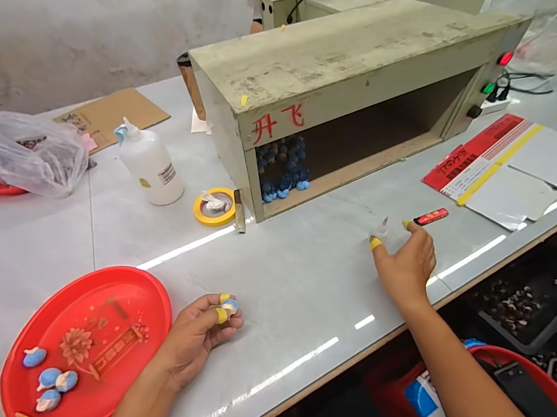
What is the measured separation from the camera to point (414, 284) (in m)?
0.415

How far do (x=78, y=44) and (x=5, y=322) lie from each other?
6.039ft

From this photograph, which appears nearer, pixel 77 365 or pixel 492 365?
pixel 77 365

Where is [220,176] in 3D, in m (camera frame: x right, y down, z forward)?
(-0.160, -0.088, 0.702)

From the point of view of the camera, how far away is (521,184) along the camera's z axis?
1.988 ft

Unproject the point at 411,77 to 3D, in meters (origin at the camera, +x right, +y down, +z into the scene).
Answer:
(0.252, -0.250, 0.499)

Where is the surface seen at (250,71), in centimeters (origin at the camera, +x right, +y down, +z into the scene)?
(-5.2, -24.6, 46.1)

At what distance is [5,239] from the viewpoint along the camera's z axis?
1.935 ft

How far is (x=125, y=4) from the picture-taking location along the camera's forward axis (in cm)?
163.8

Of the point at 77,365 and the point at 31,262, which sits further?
the point at 31,262

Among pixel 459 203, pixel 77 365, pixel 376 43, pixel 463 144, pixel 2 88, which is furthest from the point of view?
pixel 2 88

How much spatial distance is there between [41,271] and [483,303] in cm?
117.6

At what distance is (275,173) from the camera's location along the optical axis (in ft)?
2.216

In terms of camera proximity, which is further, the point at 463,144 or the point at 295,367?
the point at 463,144

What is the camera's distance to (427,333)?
0.390m

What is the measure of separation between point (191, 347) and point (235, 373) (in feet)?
0.317

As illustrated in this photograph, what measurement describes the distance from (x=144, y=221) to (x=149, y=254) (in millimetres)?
91

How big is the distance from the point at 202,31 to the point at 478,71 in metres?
1.917

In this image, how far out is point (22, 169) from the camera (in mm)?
666

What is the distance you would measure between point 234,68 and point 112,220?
1.511ft

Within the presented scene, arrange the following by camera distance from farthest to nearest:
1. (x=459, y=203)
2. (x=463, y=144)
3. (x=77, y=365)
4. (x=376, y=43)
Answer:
(x=463, y=144) > (x=459, y=203) > (x=376, y=43) > (x=77, y=365)

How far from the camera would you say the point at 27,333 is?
43.3cm

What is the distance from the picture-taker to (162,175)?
0.574 metres
